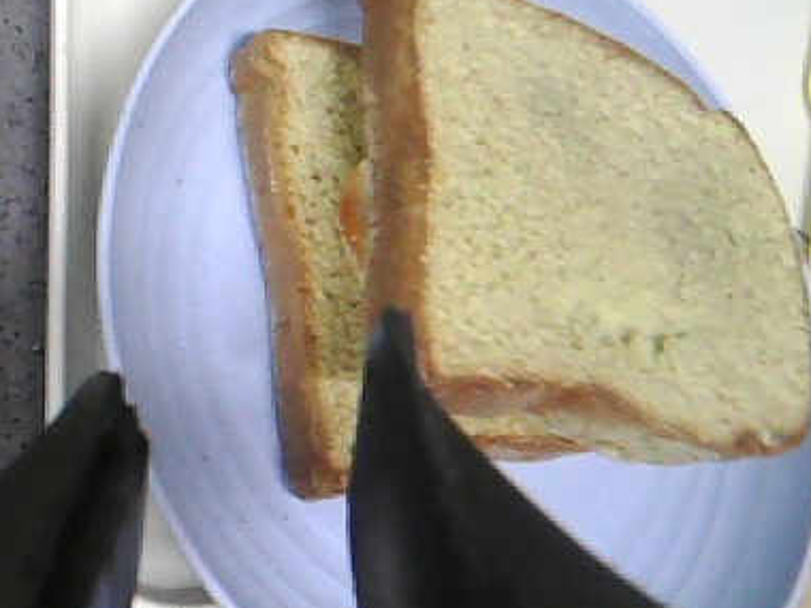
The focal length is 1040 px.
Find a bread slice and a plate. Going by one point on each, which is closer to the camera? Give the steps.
Bread slice: pixel (297, 82), depth ~ 26.4 cm
Plate: pixel (713, 540), depth ~ 29.4 cm
Depths: 26.4 < 29.4
Answer: bread slice
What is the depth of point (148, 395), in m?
0.23
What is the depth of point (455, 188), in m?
0.22
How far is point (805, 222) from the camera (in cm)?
37.9
